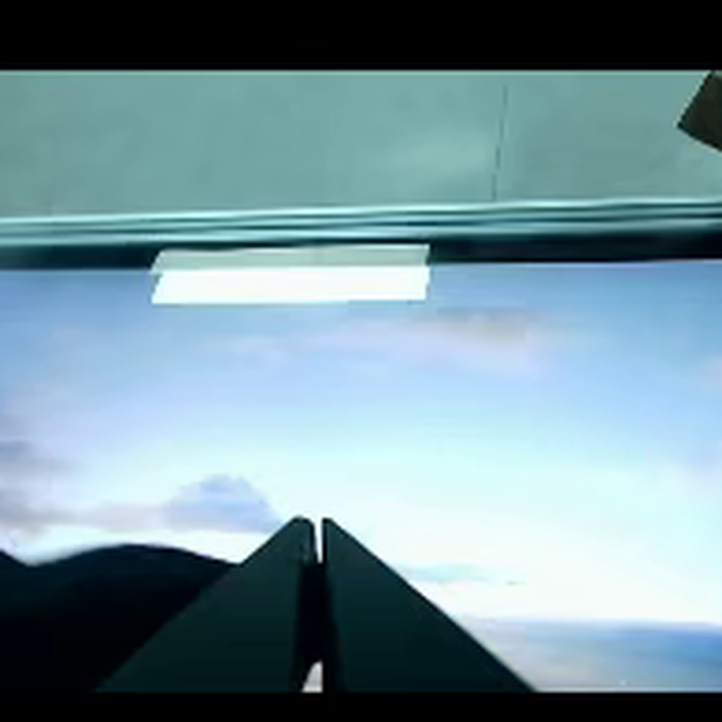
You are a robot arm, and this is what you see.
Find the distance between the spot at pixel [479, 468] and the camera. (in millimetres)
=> 854 millimetres
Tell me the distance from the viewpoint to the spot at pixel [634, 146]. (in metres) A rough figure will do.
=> 1.20 metres
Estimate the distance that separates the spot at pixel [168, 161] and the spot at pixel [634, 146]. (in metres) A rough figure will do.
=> 0.68 metres
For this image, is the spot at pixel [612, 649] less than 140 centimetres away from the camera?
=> yes
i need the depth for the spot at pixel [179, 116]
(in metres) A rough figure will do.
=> 1.30 metres
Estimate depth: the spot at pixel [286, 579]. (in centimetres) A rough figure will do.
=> 13 centimetres
